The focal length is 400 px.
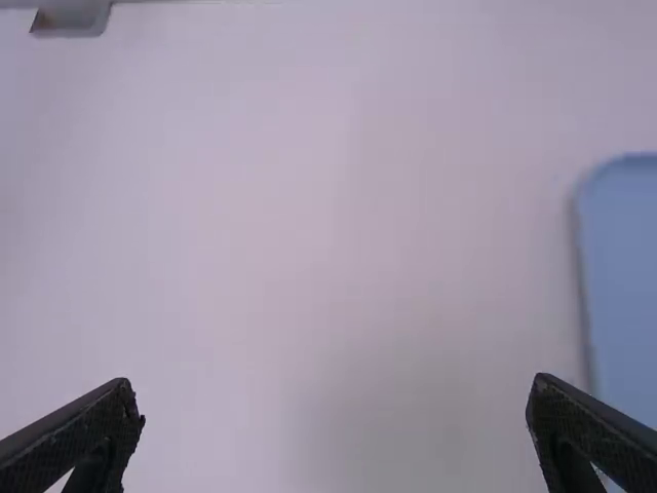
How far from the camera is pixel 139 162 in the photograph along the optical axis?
26.8 cm

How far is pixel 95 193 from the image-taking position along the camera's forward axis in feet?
0.87

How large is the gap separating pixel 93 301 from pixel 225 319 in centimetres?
8.4

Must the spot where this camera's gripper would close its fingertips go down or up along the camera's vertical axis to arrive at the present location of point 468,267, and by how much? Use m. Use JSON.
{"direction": "up", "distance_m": 0.026}

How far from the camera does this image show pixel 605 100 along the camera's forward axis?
0.806 feet

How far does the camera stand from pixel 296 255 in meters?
0.24

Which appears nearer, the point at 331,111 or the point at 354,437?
the point at 354,437

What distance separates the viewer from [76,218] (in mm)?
260

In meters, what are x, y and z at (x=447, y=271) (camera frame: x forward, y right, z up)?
(0.223, 0.065, -0.011)

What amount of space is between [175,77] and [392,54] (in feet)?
0.51

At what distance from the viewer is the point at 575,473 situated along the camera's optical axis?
8.0cm

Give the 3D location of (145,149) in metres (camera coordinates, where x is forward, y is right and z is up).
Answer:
(0.271, -0.125, 0.069)

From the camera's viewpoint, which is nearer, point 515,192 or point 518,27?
point 515,192

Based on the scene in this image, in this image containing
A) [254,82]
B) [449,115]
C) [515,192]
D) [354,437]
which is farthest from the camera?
[254,82]

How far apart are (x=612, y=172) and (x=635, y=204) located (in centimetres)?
2.2

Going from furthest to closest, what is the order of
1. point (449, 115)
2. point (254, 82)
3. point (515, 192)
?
point (254, 82)
point (449, 115)
point (515, 192)

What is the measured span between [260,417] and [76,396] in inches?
4.20

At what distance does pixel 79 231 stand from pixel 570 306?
29.4cm

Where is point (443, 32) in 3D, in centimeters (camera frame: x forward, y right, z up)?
(27.6, 7.9, 15.1)

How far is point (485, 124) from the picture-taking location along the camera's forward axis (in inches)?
9.81

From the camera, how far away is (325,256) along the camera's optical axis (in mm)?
233

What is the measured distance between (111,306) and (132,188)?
0.256 ft

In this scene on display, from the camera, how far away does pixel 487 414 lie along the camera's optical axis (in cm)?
19.8

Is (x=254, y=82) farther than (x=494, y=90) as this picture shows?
Yes

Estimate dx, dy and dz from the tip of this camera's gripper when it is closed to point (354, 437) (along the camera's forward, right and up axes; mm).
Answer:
(107, 12, -58)

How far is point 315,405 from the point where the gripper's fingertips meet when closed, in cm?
12.2

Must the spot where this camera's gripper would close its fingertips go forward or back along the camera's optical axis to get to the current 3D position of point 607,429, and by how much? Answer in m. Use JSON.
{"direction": "back", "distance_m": 0.027}
